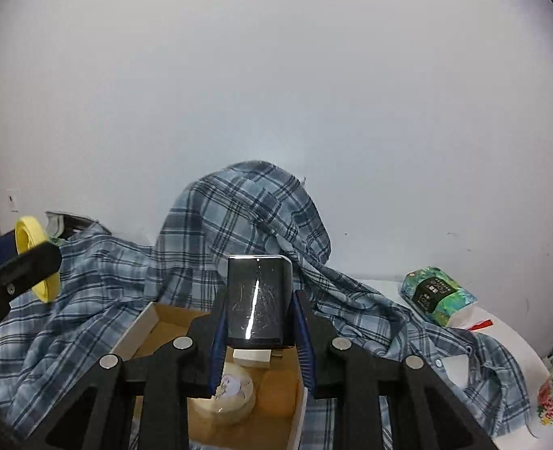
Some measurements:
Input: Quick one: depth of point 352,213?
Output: 18.2in
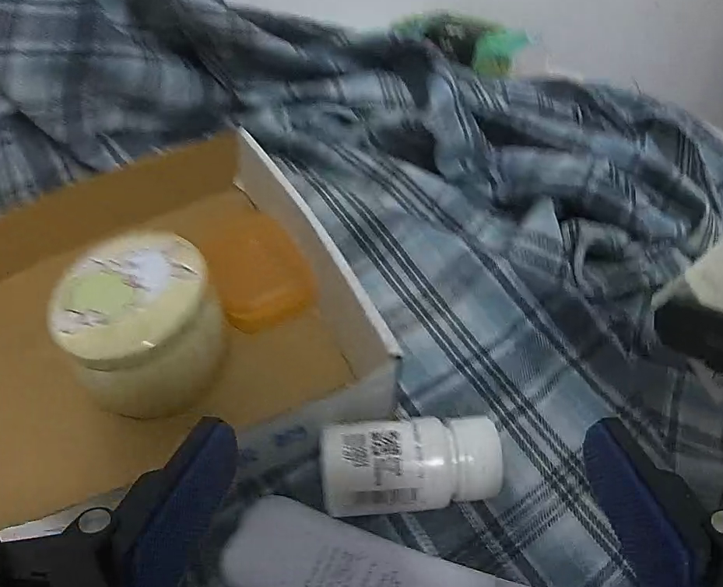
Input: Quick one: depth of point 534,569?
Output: 5.6in
